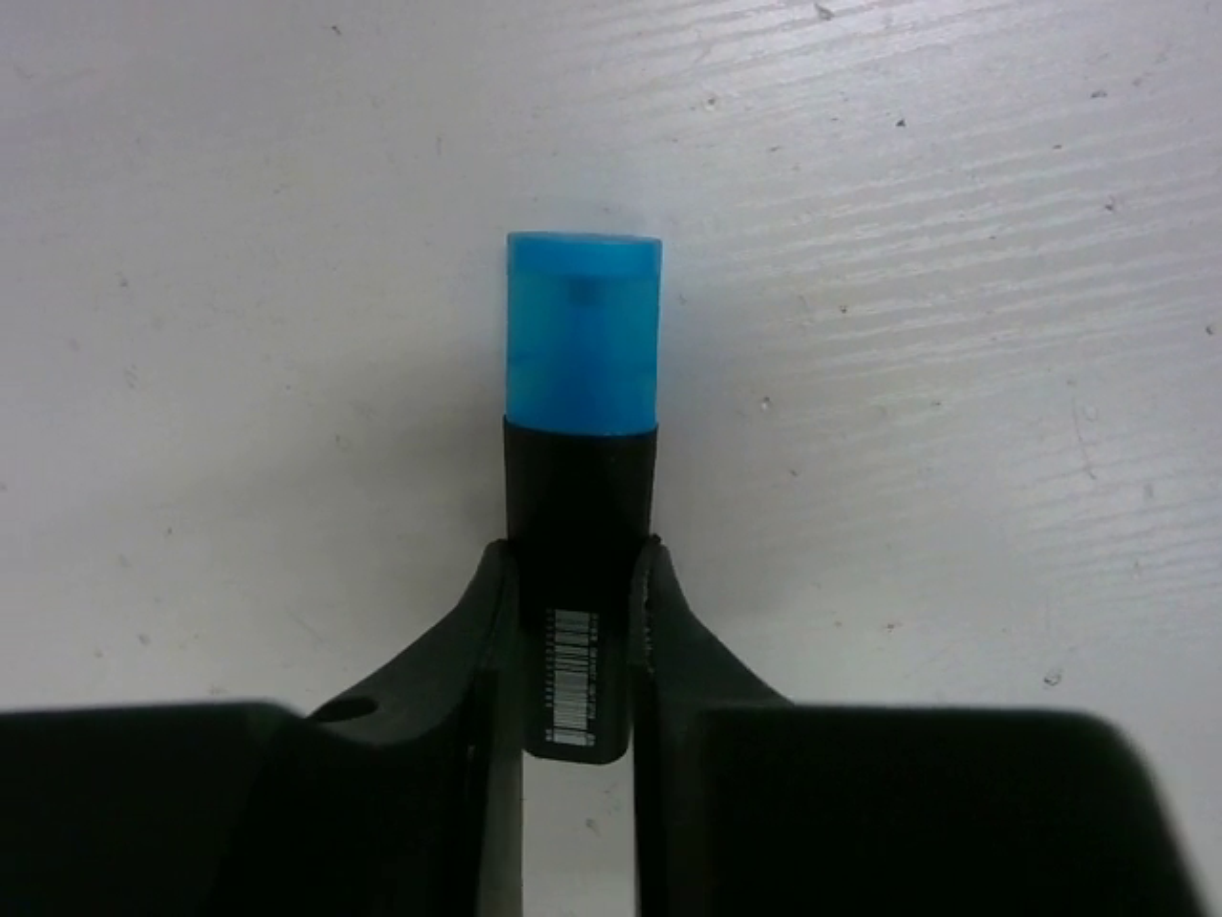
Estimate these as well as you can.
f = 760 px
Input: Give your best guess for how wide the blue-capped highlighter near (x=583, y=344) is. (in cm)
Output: 2.5 cm.
